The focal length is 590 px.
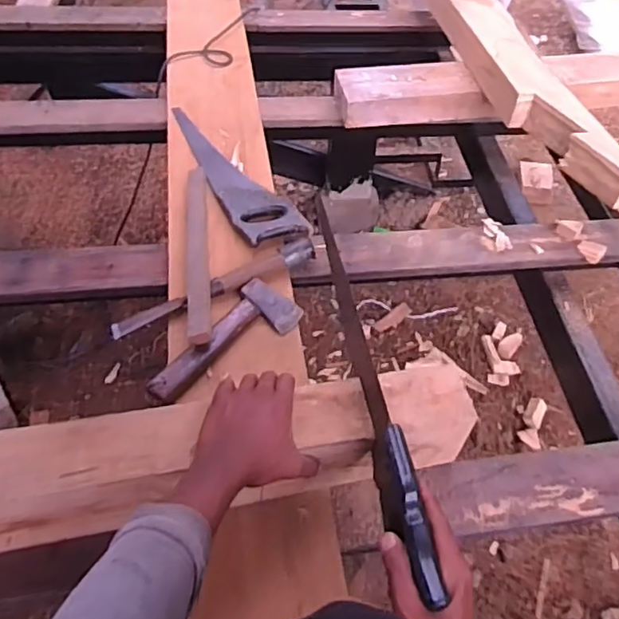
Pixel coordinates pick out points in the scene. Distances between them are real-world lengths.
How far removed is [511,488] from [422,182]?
161.3 centimetres

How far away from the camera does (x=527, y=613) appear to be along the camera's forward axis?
4.804 ft

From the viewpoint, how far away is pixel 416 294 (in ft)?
6.373

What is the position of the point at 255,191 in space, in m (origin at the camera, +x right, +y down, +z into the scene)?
(-0.092, -0.221, 1.057)

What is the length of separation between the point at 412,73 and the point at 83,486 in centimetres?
103.0

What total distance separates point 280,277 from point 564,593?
3.670 ft

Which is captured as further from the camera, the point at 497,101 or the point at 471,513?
the point at 497,101

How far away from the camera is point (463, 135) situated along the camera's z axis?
143.3 cm

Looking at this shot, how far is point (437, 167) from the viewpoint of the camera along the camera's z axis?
2.140 m

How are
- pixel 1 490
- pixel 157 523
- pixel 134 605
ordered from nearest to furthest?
pixel 134 605
pixel 157 523
pixel 1 490

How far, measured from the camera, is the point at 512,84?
1.093 meters

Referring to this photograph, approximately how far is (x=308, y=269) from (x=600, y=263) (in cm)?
53.0

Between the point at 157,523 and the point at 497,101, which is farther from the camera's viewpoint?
the point at 497,101

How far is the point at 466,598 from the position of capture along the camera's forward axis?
551mm

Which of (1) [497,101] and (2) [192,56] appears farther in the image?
(2) [192,56]

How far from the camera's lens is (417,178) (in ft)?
7.571

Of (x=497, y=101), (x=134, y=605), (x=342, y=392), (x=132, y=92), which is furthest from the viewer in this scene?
(x=132, y=92)

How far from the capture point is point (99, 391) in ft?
5.811

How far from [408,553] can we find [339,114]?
95.1cm

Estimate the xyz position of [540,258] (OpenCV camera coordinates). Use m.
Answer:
(0.424, -0.099, 1.036)

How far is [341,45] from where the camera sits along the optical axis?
1.640 m

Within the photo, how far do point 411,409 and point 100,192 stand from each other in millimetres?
1912

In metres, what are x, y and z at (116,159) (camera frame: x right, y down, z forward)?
(-0.762, -0.622, 2.381)
